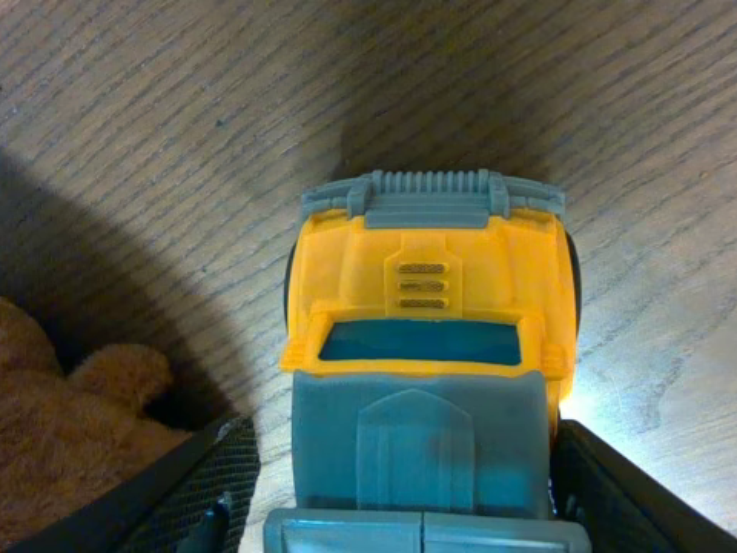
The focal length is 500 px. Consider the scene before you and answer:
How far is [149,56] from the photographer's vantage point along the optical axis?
0.13 m

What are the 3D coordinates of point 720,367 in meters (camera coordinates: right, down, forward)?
(0.095, 0.025, 0.129)

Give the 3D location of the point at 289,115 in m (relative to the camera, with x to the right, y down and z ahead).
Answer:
(-0.020, -0.040, 0.126)

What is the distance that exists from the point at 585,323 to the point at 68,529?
119 millimetres

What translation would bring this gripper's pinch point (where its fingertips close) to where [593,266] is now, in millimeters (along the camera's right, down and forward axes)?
(53, -37, 31)

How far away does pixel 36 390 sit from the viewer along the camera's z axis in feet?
0.42

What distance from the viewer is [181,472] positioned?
0.247 feet

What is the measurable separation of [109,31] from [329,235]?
84 mm

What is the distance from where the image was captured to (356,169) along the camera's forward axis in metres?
0.13

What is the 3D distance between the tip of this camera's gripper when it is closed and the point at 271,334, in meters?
0.07

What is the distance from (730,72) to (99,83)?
152mm

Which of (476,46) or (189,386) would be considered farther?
(189,386)

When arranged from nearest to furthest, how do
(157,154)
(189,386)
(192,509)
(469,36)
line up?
(192,509)
(469,36)
(157,154)
(189,386)

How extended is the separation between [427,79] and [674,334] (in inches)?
3.64

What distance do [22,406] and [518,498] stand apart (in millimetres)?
117

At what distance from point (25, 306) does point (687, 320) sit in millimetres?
194

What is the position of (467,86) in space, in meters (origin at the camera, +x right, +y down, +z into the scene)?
(0.023, -0.045, 0.116)

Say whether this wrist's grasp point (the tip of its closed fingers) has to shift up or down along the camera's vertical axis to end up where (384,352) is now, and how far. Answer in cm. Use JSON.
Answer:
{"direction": "up", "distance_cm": 2.1}

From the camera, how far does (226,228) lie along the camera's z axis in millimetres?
139

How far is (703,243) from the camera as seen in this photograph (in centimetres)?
11.9

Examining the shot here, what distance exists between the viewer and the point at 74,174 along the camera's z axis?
0.463 feet

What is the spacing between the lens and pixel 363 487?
0.261 ft

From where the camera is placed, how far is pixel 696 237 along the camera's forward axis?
118 millimetres

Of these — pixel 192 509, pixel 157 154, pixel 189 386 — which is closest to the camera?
pixel 192 509

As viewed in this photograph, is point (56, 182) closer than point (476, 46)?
No

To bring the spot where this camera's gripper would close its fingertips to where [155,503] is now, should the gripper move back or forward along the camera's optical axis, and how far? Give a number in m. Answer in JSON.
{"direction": "back", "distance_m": 0.028}

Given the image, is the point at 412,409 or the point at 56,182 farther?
the point at 56,182
